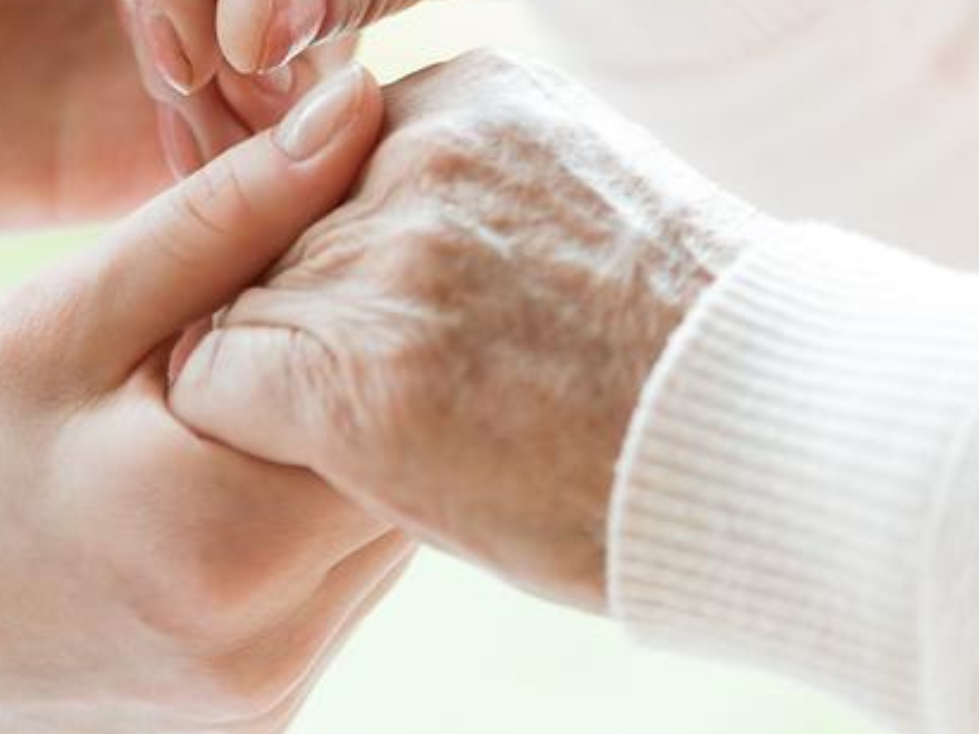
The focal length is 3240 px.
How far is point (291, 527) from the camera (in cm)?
59.0
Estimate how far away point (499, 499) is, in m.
0.56
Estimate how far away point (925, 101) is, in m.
0.79
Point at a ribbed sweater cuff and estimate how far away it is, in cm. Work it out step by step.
Position in the image: (803, 461)
Edges: (737, 656), (880, 246)
Size in pixels = √((880 − 737)² + (656 − 246)²) = 434 px
True size ≈ 7.5 cm
Depth = focal length × true size / size in pixels = 3240 × 7.5 / 434 = 56.0 cm
